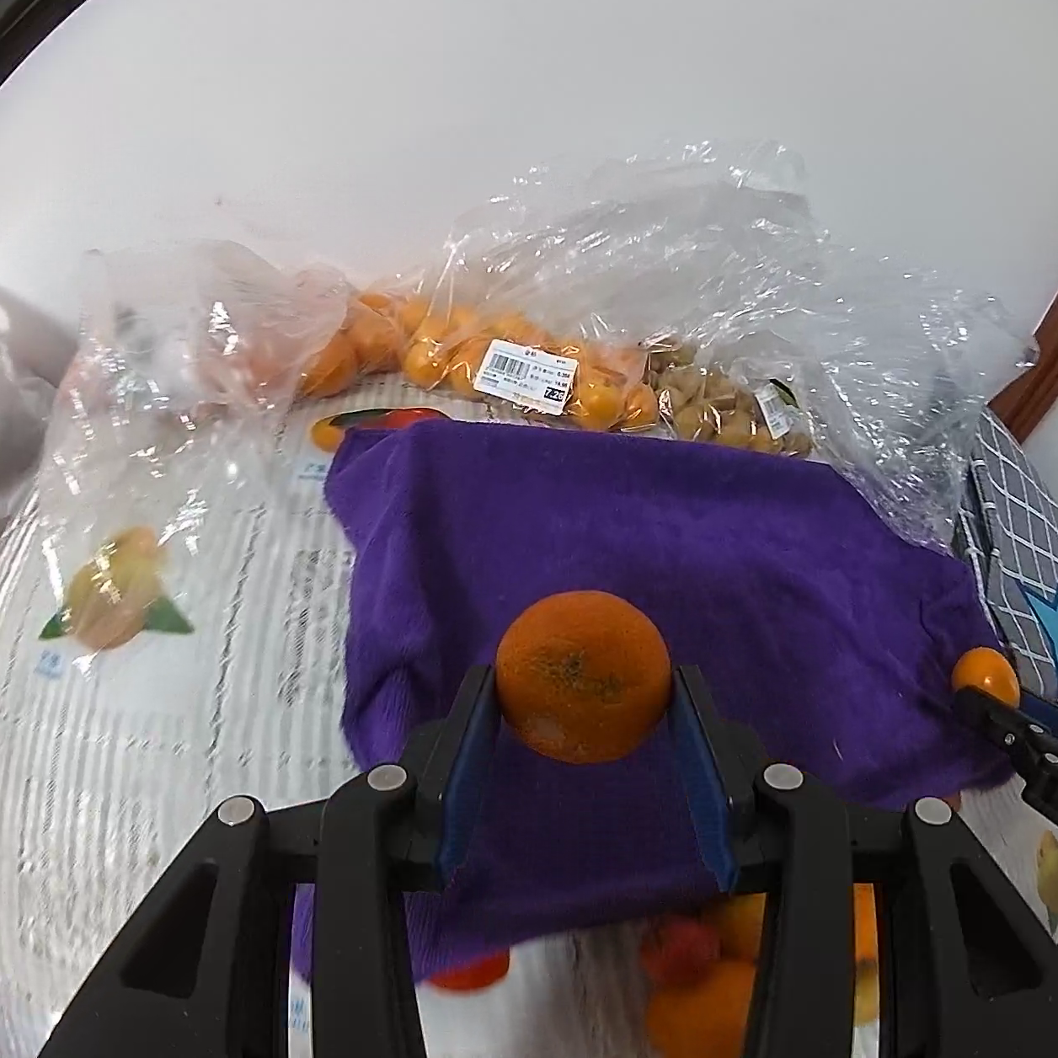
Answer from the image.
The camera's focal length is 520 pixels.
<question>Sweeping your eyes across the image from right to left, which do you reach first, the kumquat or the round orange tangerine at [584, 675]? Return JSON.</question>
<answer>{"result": "the kumquat"}</answer>
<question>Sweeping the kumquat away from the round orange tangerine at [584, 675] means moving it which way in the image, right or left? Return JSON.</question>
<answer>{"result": "right"}</answer>
